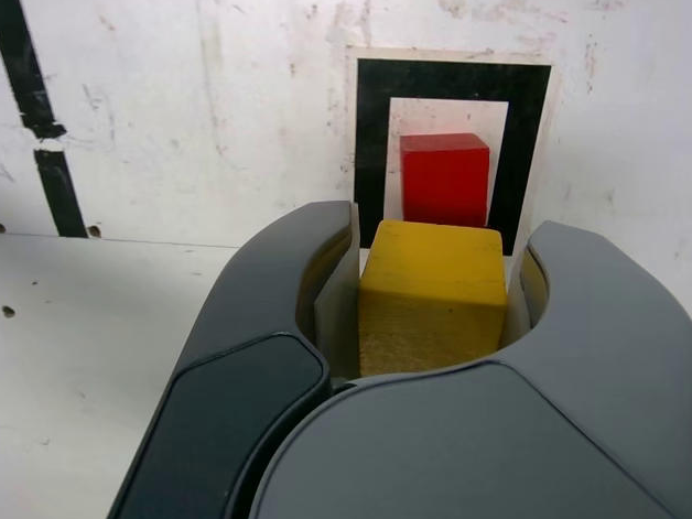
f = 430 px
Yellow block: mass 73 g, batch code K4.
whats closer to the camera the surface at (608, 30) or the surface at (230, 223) surface at (608, 30)
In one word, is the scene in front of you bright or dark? Bright
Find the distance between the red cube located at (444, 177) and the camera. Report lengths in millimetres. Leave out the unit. 201
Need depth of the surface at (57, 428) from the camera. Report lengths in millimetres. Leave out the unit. 352
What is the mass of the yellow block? The yellow block has a mass of 73 g.
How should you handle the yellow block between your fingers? Close your fingers evenly on its opposite sides and hold it firmly enough that it doesn't slip.
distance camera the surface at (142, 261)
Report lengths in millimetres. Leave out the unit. 278
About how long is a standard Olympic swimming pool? 50 metres
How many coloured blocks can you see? There are two coloured blocks.
